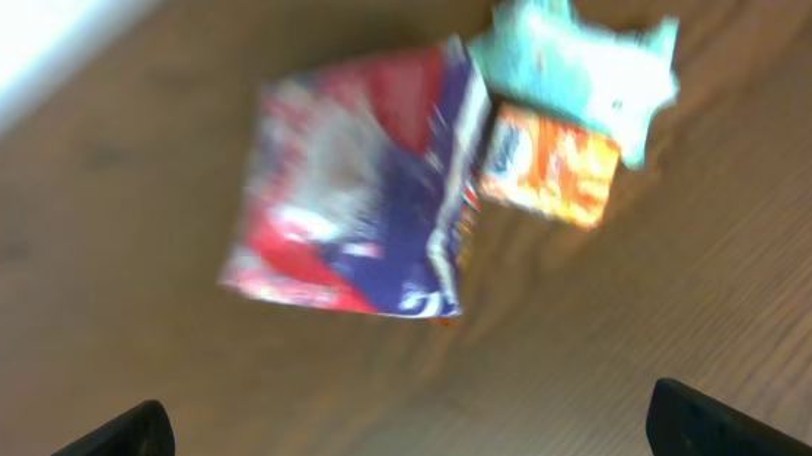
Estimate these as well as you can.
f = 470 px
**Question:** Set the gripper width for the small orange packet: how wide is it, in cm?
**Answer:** 5.7

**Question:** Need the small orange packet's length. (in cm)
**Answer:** 8.1

